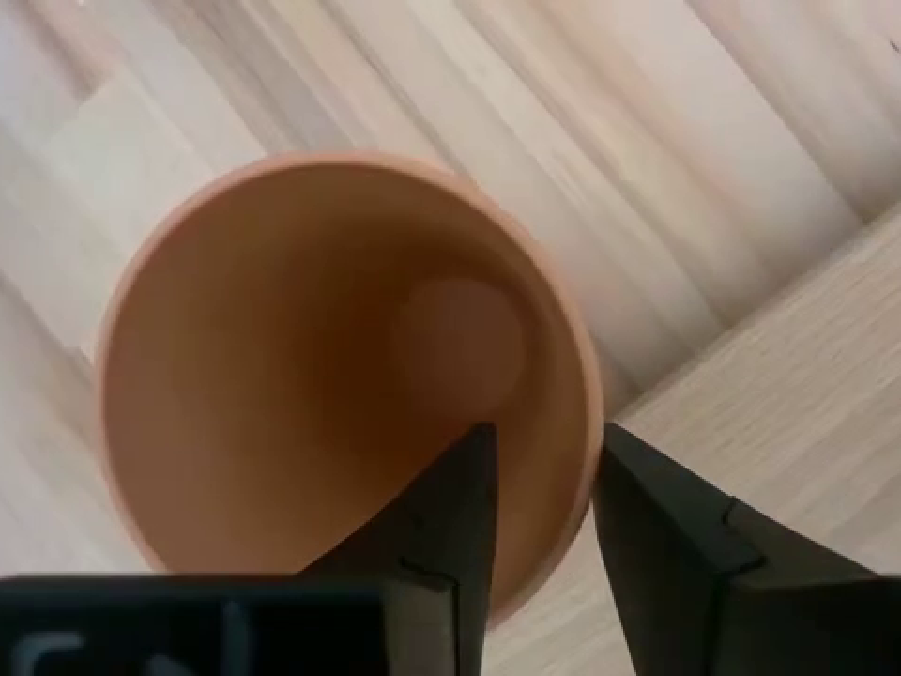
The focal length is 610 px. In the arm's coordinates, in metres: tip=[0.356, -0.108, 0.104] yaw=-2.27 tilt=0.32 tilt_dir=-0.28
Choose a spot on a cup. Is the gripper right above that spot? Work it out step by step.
Cup: pixel (342, 320)
Where the gripper would land: (566, 375)
Error right in the picture ~ -0.059 m
Error up in the picture ~ 0.021 m
Picture right, in the arm's axes = (cos(yaw), sin(yaw)) = (cos(-2.27), sin(-2.27)) = (-0.644, -0.765)
Picture up, in the arm's axes = (-sin(yaw), cos(yaw)) = (0.765, -0.644)
Move = error right * picture right + error up * picture up = -0.059 * (-0.644, -0.765) + 0.021 * (0.765, -0.644) = (0.054, 0.032) m
Goal = tip + move = (0.356, -0.108) + (0.054, 0.032) = (0.410, -0.076) m
Length of the move = sqrt(0.054**2 + 0.032**2) = 0.063 m
Lined up (within 0.02 m)? 0.063 >= 0.02, so no
